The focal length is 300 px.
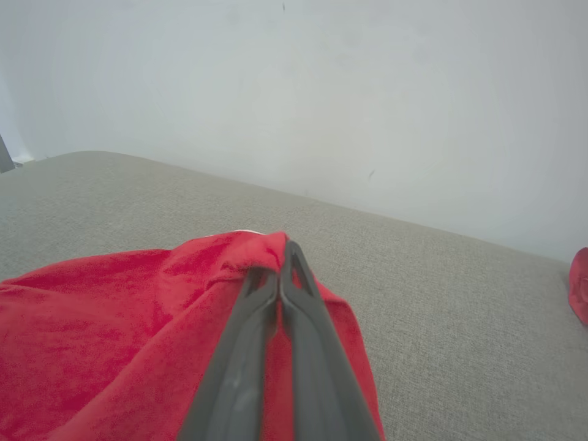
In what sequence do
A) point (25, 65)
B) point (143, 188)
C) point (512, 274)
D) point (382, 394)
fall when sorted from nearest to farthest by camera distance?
point (382, 394) → point (512, 274) → point (143, 188) → point (25, 65)

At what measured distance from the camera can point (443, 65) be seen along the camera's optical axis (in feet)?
1.523

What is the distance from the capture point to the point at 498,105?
1.491ft

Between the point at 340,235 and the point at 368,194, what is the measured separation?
0.253 m

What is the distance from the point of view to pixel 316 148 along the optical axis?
1.937 ft

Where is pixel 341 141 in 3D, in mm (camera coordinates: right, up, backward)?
(88, 145, -567)

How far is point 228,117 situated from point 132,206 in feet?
1.120

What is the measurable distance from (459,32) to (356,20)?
0.151m

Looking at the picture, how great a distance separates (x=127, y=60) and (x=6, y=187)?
414 millimetres

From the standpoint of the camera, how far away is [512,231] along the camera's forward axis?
50.8 cm

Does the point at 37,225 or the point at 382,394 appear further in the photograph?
the point at 37,225

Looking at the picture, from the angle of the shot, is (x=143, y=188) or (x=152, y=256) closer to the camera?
(x=152, y=256)

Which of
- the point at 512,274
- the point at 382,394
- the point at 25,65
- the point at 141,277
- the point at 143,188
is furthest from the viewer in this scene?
the point at 25,65

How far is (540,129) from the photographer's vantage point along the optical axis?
1.457 feet

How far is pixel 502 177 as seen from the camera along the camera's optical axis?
487mm

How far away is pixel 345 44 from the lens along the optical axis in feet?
1.662

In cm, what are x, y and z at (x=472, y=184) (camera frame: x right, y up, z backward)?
(29.9, 6.1, -50.7)

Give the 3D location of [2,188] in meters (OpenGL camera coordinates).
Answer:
(-0.393, 0.044, -0.394)

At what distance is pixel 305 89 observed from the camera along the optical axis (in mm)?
557

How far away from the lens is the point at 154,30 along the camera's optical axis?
24.61 inches

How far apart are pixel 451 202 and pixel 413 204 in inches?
2.46

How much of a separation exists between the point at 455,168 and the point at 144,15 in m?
0.664
